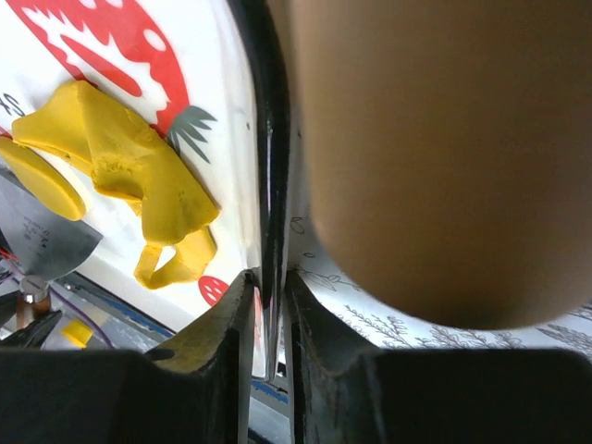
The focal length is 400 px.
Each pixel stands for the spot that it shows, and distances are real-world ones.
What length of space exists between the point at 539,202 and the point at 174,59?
0.264 ft

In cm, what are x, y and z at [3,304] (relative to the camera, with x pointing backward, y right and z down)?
(-28.5, -22.1, 6.2)

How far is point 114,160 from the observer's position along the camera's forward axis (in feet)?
0.375

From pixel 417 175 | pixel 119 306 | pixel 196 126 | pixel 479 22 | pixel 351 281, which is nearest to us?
pixel 479 22

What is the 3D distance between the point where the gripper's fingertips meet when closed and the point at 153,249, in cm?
5.2

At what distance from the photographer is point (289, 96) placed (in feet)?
0.281

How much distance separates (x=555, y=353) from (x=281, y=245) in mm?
95

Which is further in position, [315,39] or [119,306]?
[119,306]

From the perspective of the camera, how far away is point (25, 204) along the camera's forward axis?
0.724 feet

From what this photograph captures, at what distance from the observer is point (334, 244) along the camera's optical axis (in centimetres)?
11.8

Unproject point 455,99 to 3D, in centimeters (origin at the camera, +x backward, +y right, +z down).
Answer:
(-6.5, 2.5, -2.0)

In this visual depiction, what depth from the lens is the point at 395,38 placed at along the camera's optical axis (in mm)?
63

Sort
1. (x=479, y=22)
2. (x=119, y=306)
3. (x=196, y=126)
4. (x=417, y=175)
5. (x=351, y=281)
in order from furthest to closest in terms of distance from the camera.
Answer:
(x=119, y=306) > (x=351, y=281) > (x=196, y=126) > (x=417, y=175) > (x=479, y=22)

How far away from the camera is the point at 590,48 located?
56 mm

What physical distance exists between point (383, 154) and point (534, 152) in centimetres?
2.6

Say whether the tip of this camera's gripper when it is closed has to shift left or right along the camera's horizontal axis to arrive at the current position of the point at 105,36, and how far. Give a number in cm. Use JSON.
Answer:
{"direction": "left", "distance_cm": 3.6}

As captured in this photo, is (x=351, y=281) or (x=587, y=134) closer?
(x=587, y=134)

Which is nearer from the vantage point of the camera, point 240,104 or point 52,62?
point 240,104

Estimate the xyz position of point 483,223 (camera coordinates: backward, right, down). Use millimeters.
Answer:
(-82, 37, 0)

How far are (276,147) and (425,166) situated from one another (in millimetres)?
35

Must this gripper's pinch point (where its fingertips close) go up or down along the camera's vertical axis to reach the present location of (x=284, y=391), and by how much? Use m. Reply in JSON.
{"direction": "down", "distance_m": 0.107}

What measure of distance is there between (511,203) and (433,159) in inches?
0.64

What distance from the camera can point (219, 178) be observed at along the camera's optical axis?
0.120 m

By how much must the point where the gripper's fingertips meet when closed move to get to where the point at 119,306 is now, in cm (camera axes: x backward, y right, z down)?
(-23.0, -16.2, 6.3)

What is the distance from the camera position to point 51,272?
26.2cm

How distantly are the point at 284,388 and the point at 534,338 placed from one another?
218 mm

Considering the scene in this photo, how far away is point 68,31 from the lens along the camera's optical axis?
100mm
